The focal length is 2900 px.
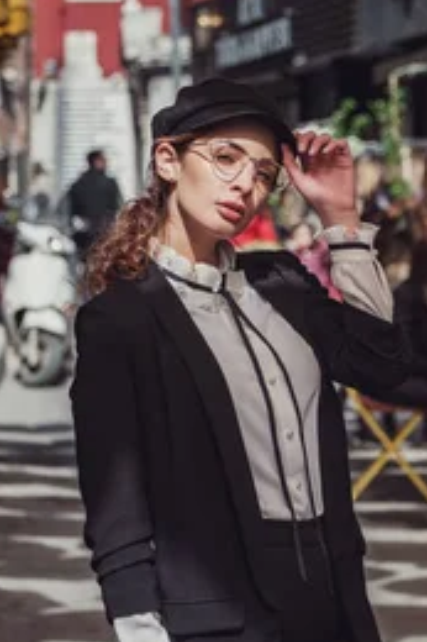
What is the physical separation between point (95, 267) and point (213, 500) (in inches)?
18.0

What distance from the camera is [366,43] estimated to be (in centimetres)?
3717

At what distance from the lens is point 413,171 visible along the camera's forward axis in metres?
29.3

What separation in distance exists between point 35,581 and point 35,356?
12587mm

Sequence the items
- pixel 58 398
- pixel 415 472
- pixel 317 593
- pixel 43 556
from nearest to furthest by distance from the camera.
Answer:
1. pixel 317 593
2. pixel 43 556
3. pixel 415 472
4. pixel 58 398

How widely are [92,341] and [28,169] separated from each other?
6635 centimetres

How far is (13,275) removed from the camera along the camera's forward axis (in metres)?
24.5

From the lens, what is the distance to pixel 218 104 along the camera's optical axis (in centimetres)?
467

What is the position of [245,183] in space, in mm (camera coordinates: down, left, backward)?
(-221, -52, -4667)

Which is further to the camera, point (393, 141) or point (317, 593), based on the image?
point (393, 141)

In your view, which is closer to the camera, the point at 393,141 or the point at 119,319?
the point at 119,319

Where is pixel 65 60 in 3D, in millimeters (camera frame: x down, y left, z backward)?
(-6215, 3537, -69033)

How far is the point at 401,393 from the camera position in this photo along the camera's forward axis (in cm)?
1551

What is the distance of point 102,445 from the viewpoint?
14.9ft

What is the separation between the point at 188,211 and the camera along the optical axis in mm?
4702

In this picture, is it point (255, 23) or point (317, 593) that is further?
point (255, 23)

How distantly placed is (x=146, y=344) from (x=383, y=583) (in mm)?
8212

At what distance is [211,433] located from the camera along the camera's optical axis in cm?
457

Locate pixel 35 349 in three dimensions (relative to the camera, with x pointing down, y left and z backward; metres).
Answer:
(0.24, 1.54, -25.11)

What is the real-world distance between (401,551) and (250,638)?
371 inches

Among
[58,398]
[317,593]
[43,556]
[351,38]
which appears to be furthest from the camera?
[351,38]

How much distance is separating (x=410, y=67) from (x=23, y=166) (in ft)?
125

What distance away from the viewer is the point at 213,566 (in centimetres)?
451
